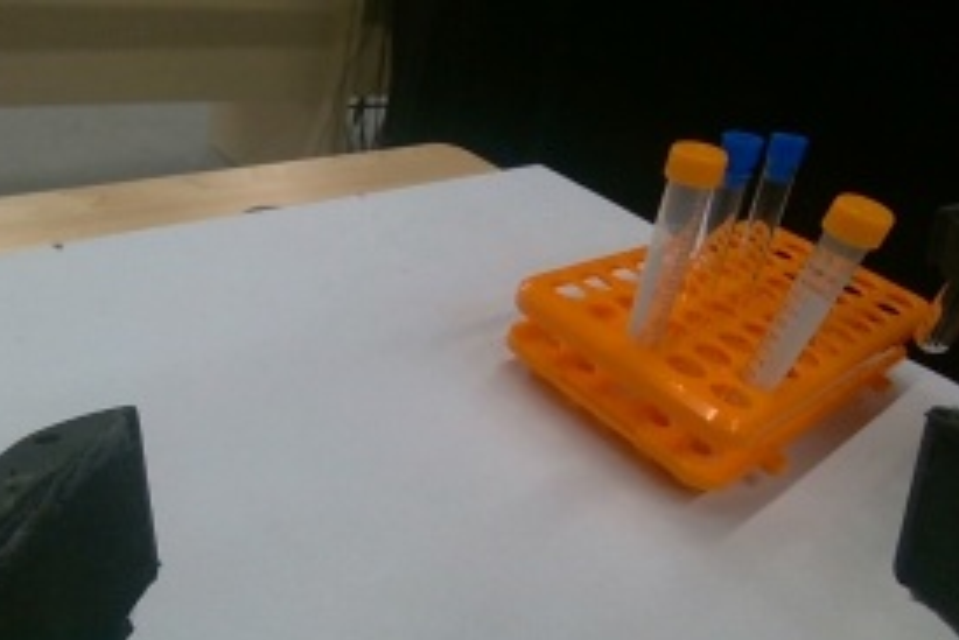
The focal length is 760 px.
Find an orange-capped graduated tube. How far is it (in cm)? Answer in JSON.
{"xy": [694, 162], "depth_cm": 27.6}
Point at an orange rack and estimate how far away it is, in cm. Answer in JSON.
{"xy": [670, 393], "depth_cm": 30.4}
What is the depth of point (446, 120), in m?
1.460
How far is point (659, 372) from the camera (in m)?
0.309
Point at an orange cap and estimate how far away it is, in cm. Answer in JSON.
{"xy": [859, 218], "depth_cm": 26.2}
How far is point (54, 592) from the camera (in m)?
0.070
